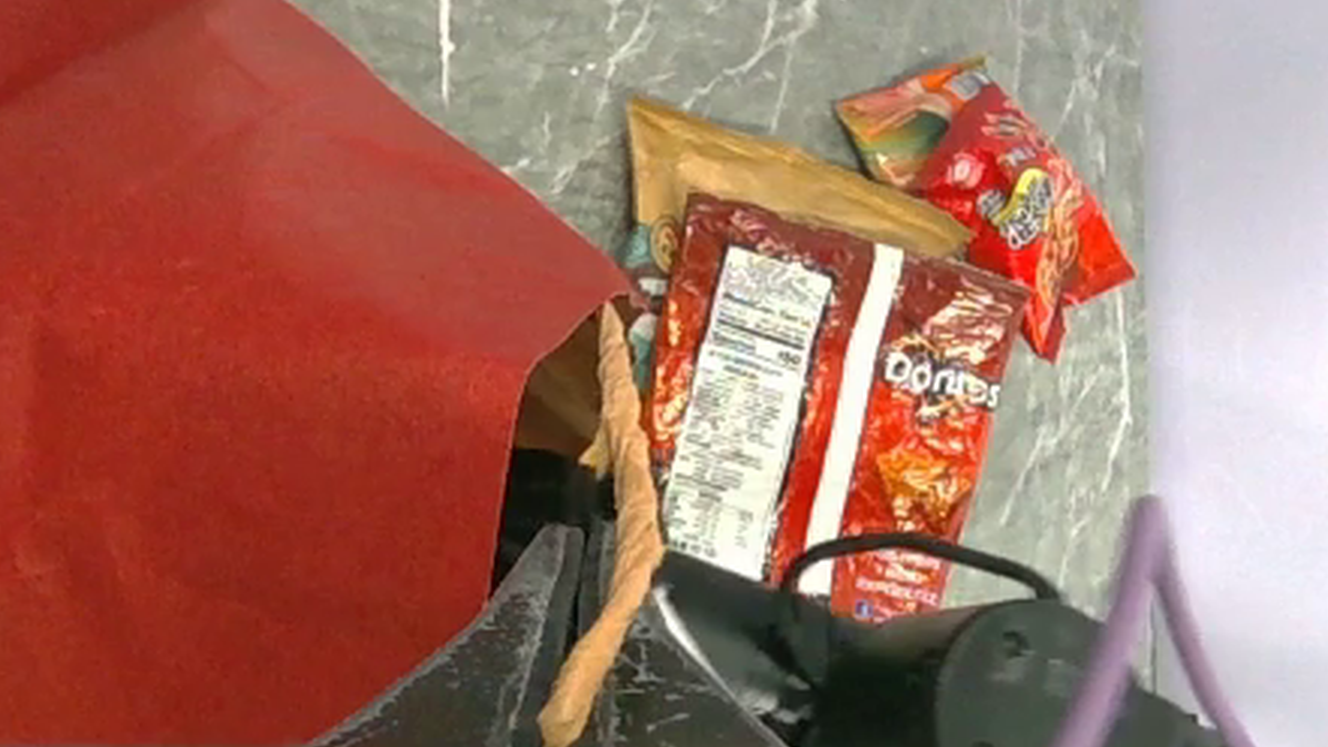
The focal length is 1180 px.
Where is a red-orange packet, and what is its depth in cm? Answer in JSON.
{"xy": [944, 137], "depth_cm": 66.6}
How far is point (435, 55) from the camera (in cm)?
51.3
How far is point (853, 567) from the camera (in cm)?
55.0
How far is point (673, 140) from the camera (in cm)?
56.7
